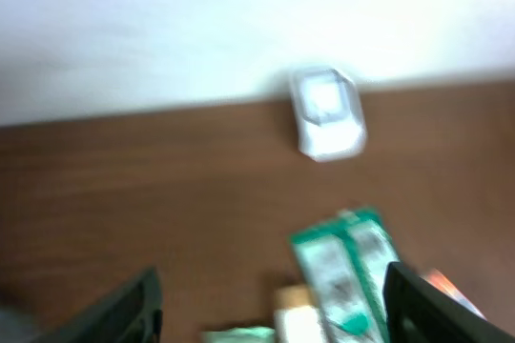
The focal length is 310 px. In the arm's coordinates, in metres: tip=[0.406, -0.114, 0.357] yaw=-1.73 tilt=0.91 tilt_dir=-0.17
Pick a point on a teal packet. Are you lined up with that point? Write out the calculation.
Teal packet: at (344, 248)
Spot straight below the gripper: (268, 312)
Gap right in the picture ≈ 0.111 m
Gap up in the picture ≈ 0.087 m
Picture right, in the arm's axes = (cos(yaw), sin(yaw)) = (cos(-1.73), sin(-1.73)) = (-0.159, -0.987)
Picture up, in the arm's axes = (-sin(yaw), cos(yaw)) = (0.987, -0.159)
Move = gap right × picture right + gap up × picture up = 0.111 × (-0.159, -0.987) + 0.087 × (0.987, -0.159) = (0.068, -0.123) m
Goal = tip + move = (0.406, -0.114) + (0.068, -0.123) = (0.474, -0.237) m
Length of the move = √(0.068² + (-0.123)²) = 0.141 m
Lined up (within 0.02 m)? 0.141 ≥ 0.02, so no
